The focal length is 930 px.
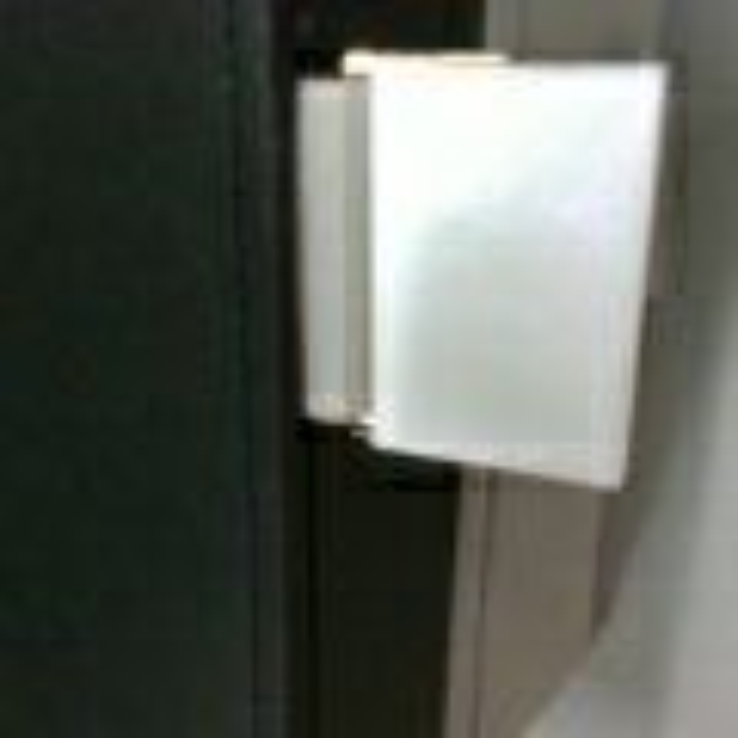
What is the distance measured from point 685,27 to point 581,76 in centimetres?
12.2

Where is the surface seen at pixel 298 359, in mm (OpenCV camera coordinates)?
(-13, -5, 117)

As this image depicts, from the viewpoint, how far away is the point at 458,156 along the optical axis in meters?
0.098

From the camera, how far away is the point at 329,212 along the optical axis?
0.110 m

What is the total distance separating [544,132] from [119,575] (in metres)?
0.095

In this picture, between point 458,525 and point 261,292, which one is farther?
point 458,525

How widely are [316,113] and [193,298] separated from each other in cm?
2.9

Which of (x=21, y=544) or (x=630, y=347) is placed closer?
(x=630, y=347)

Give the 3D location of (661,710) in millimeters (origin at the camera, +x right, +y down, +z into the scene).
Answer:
(67, 79, 240)

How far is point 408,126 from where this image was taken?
0.099 metres

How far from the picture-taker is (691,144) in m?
0.199

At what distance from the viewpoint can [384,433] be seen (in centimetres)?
11.3

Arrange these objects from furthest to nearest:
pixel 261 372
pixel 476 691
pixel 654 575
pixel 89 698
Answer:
pixel 654 575 > pixel 476 691 > pixel 89 698 > pixel 261 372

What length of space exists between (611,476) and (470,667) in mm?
92

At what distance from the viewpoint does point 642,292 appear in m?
0.097

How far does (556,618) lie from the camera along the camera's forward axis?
0.214 metres

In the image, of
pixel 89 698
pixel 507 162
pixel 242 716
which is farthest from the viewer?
pixel 89 698

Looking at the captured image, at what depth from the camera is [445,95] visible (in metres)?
0.097

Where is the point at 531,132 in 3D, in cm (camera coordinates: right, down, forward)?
(1.3, -2.7, 9.5)

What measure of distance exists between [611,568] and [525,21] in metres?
0.142

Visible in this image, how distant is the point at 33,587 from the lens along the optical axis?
160 millimetres

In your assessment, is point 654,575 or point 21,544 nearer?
point 21,544
